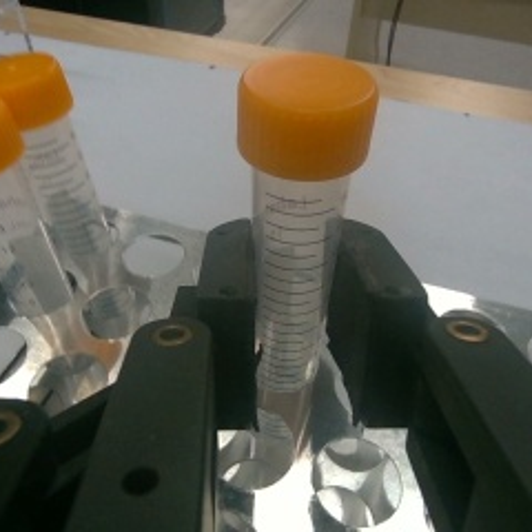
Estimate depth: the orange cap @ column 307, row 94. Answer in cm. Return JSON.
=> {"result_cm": 6.5}
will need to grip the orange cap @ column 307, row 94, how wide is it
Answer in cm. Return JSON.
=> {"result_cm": 1.9}
